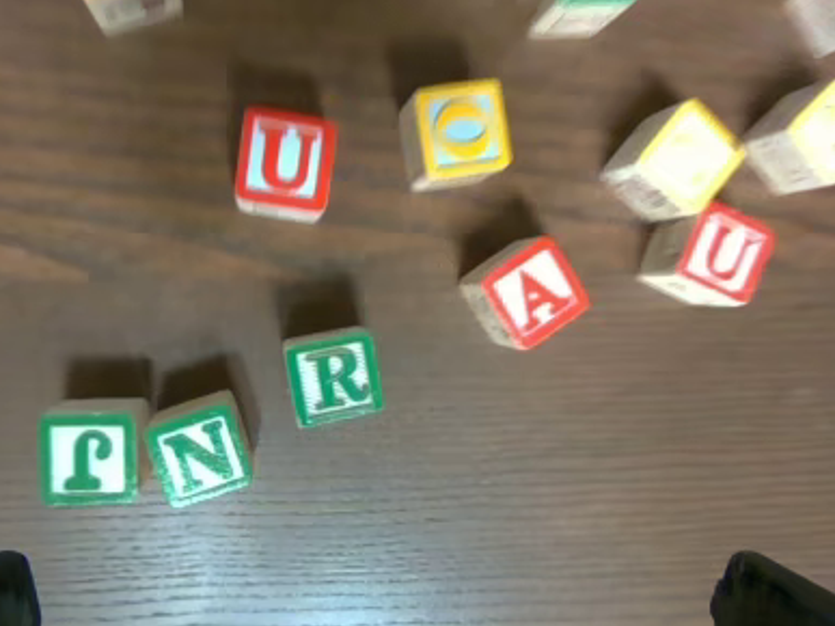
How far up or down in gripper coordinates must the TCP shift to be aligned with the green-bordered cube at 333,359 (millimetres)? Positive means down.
35
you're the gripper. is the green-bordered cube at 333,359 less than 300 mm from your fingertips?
Yes
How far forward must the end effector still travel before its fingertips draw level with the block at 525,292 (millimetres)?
156
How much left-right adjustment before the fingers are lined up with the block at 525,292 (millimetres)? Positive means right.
54
